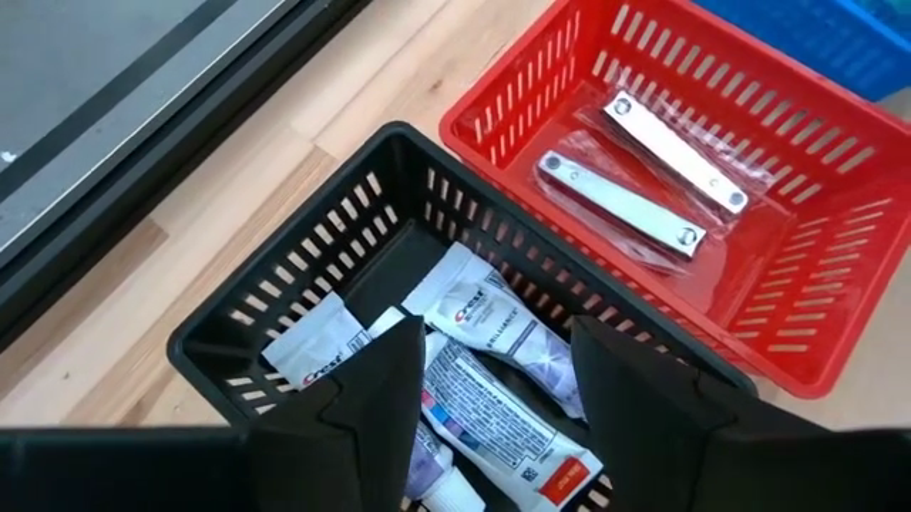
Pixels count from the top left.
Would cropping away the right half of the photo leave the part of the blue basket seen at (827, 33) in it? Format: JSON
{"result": "no"}
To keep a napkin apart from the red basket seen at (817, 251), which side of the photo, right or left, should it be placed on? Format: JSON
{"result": "left"}
